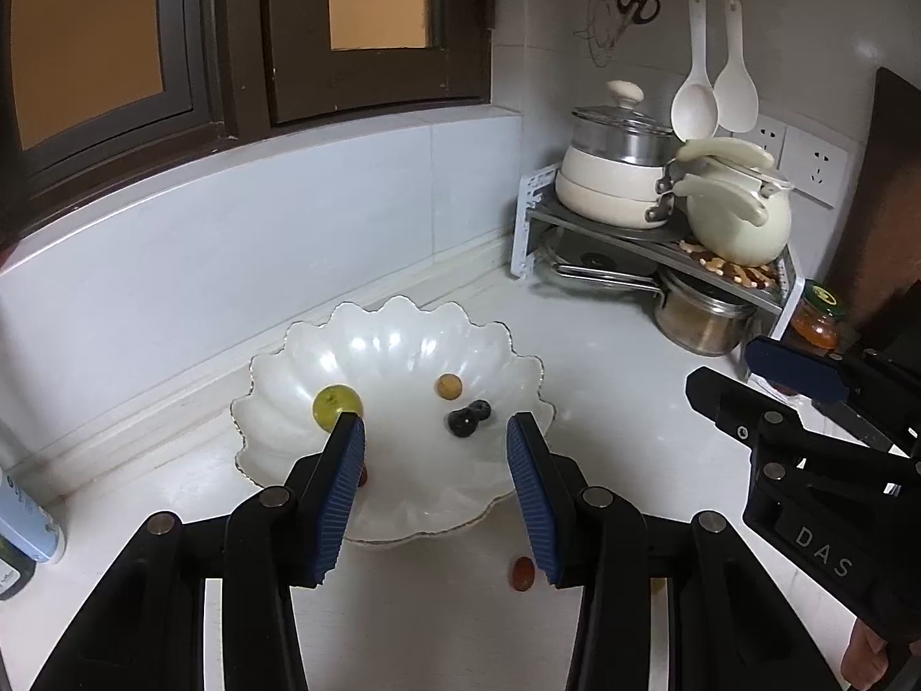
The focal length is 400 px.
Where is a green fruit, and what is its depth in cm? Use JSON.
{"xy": [337, 399], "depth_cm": 35.3}
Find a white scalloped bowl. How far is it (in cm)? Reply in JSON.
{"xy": [434, 481], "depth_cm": 33.5}
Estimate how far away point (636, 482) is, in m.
0.326
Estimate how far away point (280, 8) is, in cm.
30.5
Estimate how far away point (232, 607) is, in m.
0.046
